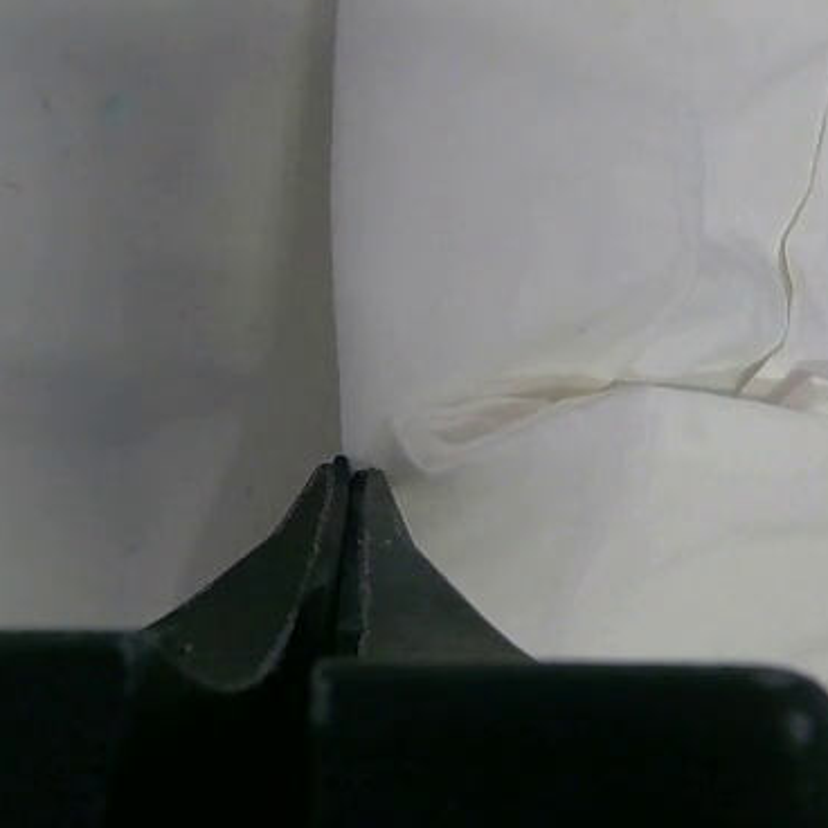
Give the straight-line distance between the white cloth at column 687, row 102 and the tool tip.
About 13.7 cm.

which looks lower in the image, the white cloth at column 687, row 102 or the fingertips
The fingertips.

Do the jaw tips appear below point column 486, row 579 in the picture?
No.

